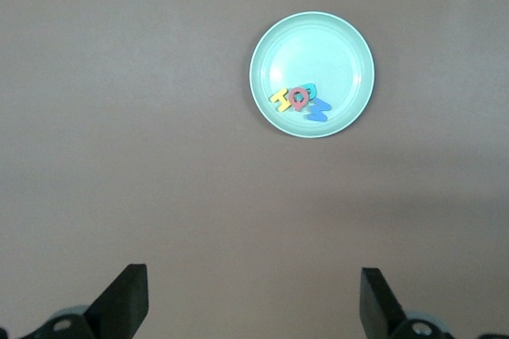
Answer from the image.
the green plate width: 8 inches
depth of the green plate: 23 inches
